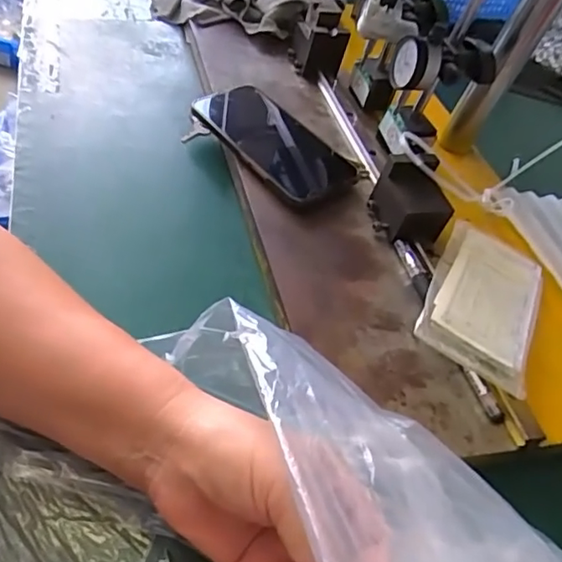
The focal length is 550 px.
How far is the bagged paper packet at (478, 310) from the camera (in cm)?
39.3
